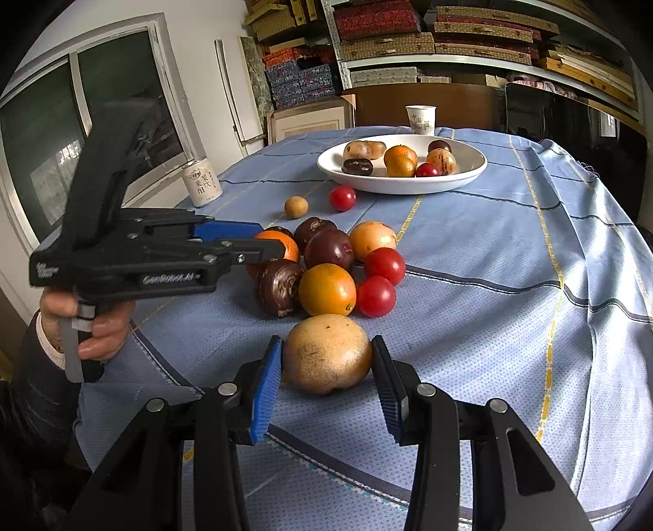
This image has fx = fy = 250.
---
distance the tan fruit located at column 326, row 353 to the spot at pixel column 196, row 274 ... 76mm.
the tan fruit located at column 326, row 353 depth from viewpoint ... 106mm.
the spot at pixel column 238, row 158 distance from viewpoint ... 1481mm.
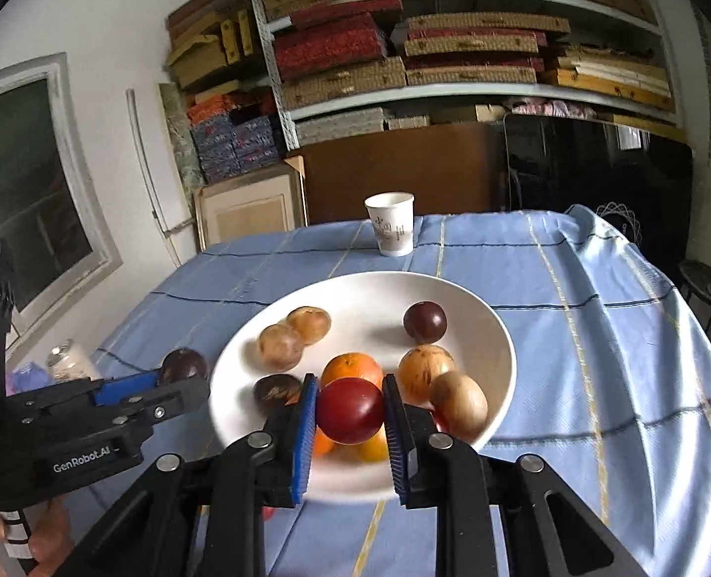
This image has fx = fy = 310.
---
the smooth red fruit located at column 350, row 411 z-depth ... 105mm.
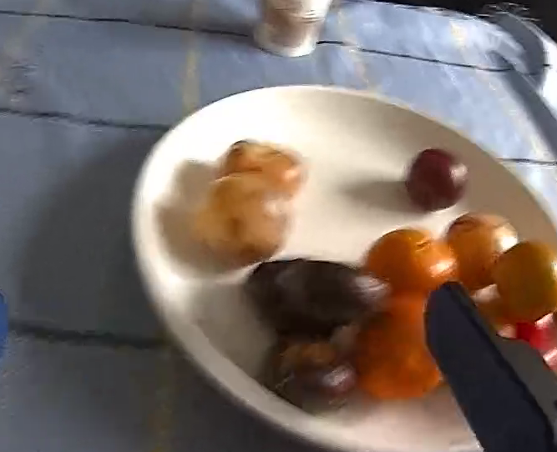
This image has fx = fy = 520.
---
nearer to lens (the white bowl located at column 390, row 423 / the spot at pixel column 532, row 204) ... The white bowl located at column 390, row 423.
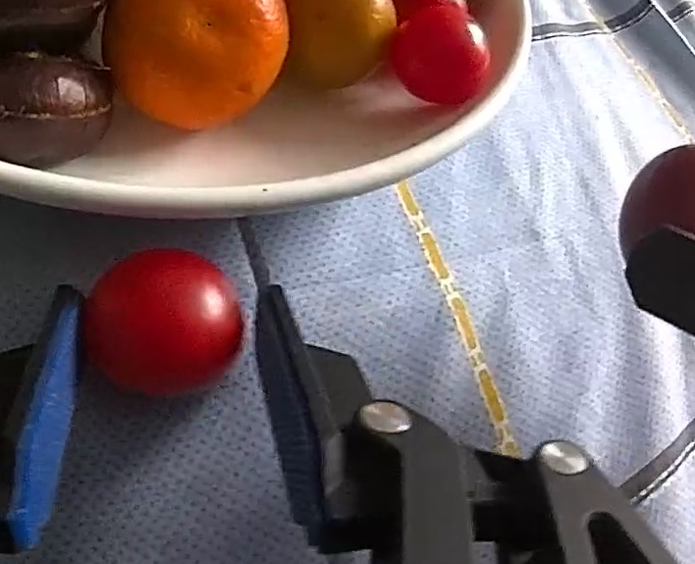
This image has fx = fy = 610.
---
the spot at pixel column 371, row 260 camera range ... 160mm.
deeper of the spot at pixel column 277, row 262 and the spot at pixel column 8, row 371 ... The spot at pixel column 277, row 262.
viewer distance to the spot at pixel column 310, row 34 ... 146mm.
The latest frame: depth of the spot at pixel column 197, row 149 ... 146mm.
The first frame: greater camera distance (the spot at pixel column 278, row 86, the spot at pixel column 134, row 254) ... The spot at pixel column 278, row 86.
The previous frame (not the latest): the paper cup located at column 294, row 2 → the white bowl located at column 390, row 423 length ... 343mm.
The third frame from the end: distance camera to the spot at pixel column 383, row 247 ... 467mm.
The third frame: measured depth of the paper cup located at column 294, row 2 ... 411mm.
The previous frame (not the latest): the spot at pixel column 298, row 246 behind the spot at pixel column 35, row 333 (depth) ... 69mm.
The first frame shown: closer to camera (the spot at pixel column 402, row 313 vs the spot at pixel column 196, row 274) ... The spot at pixel column 196, row 274.
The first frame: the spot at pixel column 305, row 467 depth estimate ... 93mm.
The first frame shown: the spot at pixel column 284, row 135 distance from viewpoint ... 1487mm.
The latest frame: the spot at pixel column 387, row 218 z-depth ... 167mm.
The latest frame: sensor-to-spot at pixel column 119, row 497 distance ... 114mm.
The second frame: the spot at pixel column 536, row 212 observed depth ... 496mm.
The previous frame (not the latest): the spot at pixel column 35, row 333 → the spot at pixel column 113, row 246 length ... 67mm.
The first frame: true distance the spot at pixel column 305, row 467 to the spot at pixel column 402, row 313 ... 116mm.
